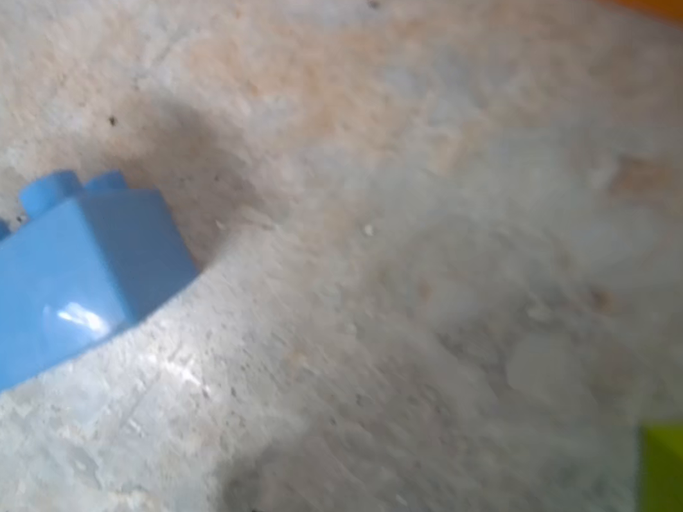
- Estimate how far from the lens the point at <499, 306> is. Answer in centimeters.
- Around 9.3 centimeters.
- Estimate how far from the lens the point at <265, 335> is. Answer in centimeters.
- Around 9.2 centimeters.
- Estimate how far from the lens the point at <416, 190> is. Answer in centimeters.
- Around 8.9 centimeters.
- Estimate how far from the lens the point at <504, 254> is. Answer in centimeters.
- Around 9.2 centimeters.
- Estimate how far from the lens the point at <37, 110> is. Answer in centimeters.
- Around 8.4 centimeters.
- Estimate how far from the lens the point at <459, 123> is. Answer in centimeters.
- Around 8.8 centimeters.
